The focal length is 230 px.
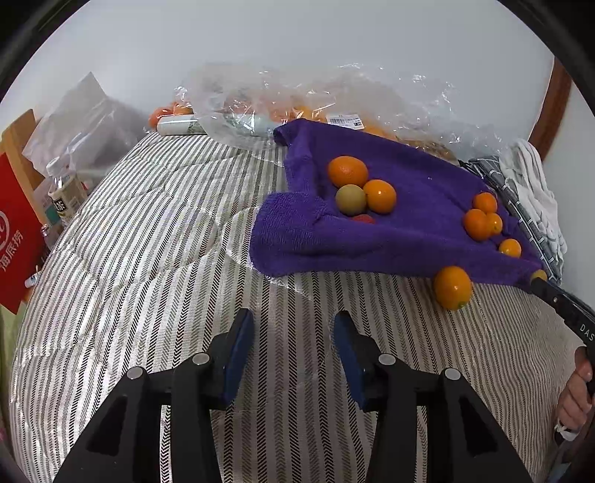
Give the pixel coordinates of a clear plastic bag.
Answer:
[335,100]

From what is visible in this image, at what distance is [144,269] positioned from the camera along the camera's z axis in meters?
0.133

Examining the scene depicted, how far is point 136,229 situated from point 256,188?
0.114 m

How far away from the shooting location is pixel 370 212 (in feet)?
0.653

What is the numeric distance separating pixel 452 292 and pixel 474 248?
0.162 ft

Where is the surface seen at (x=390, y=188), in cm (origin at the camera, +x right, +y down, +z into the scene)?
(8.6, -6.2, 18.8)

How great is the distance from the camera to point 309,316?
0.435 ft

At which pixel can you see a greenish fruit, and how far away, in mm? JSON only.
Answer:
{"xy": [350, 200], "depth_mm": 176}

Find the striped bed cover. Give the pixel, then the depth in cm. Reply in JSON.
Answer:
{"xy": [149, 242], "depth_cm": 14.8}

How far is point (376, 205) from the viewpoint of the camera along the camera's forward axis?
0.622 feet

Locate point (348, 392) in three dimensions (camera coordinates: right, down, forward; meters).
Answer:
(0.029, 0.073, 0.106)

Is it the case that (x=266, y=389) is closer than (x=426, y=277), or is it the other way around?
(x=266, y=389)

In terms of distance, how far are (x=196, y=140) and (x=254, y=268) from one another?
0.749ft

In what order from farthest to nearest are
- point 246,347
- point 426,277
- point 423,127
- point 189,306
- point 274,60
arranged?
point 423,127, point 274,60, point 426,277, point 189,306, point 246,347

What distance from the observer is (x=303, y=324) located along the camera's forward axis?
0.423 feet

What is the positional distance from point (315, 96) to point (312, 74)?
69 mm

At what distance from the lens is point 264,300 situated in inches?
5.32

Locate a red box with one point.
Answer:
(15, 230)

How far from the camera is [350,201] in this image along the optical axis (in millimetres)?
176

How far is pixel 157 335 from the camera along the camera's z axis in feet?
0.351

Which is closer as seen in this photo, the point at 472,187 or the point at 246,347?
the point at 246,347
